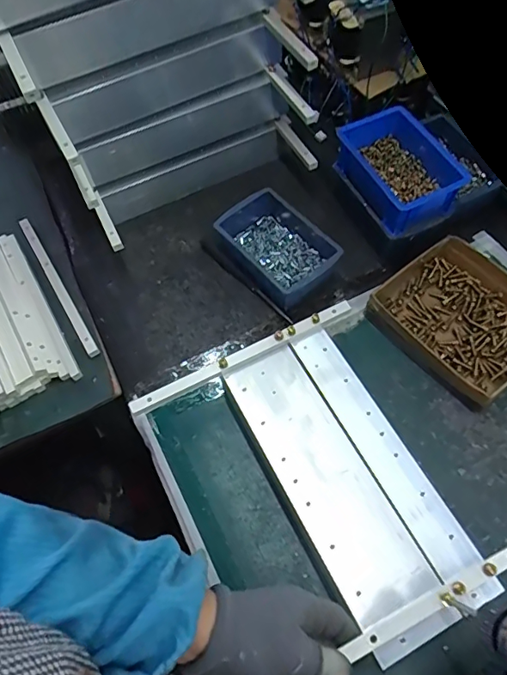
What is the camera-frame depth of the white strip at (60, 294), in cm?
61.8
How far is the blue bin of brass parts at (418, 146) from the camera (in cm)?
59.8
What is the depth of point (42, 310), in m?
0.599
